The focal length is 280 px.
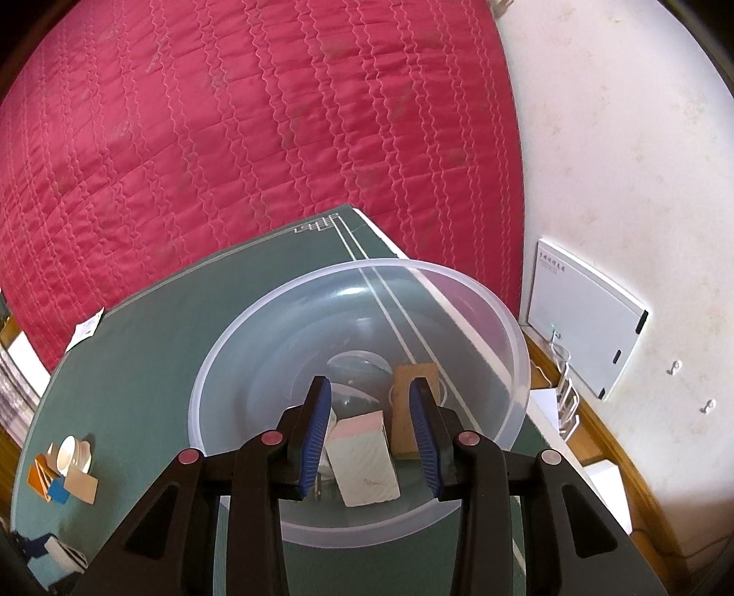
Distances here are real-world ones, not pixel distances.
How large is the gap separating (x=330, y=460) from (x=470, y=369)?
0.110 m

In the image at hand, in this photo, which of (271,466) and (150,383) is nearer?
(271,466)

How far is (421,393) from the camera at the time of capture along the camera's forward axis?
10.2 centimetres

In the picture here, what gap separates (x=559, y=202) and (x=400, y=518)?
0.772 metres

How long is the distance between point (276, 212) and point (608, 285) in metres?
0.773

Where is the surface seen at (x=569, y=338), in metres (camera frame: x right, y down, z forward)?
(0.599, 0.083, 0.681)

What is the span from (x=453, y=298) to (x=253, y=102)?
1.698ft

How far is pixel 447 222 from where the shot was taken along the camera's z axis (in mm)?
644

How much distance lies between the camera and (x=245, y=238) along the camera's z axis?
1.781 ft

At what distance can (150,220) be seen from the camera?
0.454m

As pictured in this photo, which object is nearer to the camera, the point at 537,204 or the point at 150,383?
the point at 150,383

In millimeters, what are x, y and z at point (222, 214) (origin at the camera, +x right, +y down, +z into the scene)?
(-300, -197, 505)

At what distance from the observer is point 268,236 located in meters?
0.495

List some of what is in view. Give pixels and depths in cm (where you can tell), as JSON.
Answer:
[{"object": "clear bowl", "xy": [482, 294]}, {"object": "wooden block", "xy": [404, 413]}, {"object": "pale block", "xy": [365, 459], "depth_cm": 12.6}]

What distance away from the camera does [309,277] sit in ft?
0.838

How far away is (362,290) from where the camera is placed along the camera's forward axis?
258 mm

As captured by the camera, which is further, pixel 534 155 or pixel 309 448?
pixel 534 155

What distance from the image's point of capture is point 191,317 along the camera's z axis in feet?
1.068
